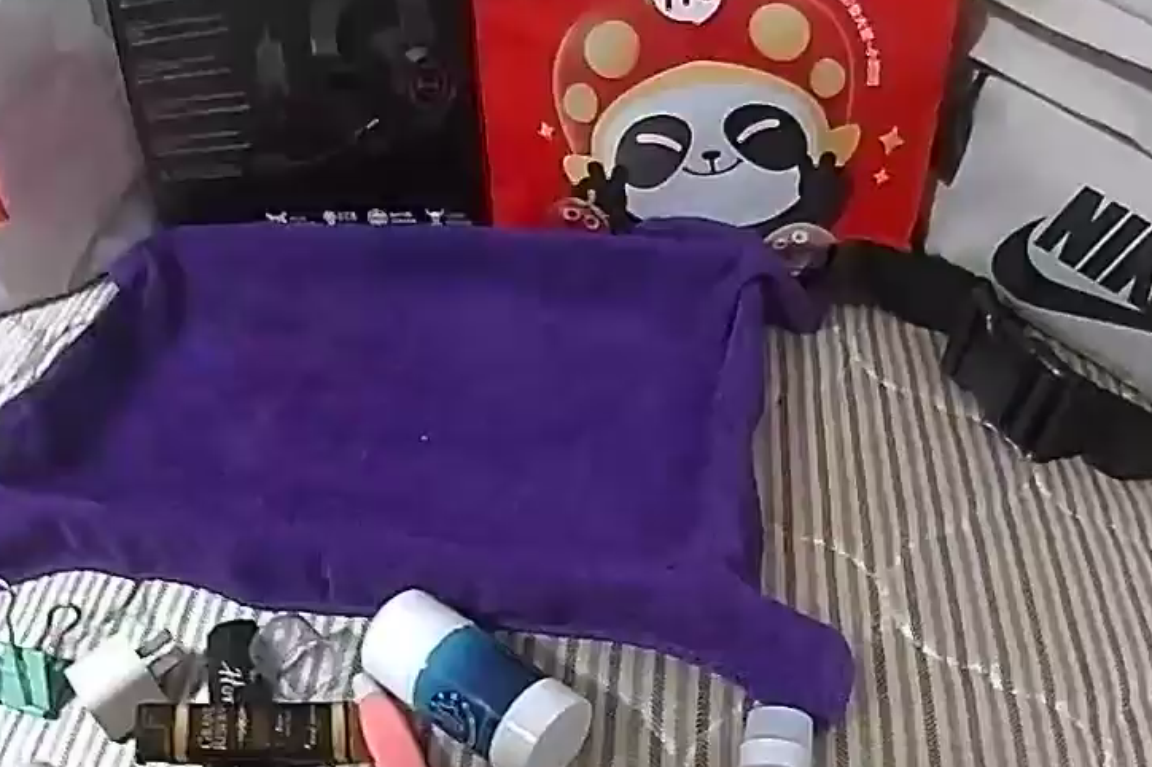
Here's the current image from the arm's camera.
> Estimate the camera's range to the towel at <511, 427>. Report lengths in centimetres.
42.4 centimetres
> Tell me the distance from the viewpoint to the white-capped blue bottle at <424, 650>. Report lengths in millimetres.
310 millimetres
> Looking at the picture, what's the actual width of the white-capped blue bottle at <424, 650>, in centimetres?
3.4 centimetres
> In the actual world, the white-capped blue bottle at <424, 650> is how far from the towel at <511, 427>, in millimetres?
141 millimetres
